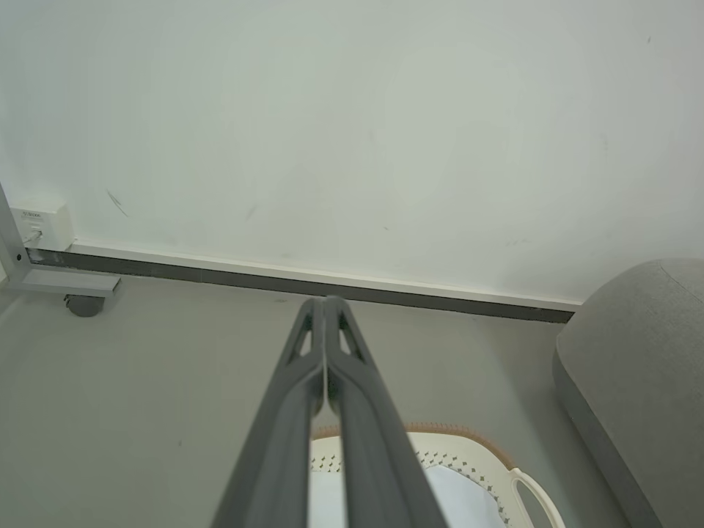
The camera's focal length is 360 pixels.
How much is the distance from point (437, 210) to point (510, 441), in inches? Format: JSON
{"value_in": 17.4}
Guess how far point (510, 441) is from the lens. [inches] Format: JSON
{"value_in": 24.7}
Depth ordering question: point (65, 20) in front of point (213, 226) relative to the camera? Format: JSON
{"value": true}
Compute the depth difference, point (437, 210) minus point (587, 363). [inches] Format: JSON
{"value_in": 5.0}
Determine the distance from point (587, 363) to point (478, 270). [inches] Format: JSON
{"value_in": 11.3}
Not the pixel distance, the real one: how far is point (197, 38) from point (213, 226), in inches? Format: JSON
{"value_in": 12.8}
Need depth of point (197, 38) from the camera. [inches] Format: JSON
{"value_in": 20.8}
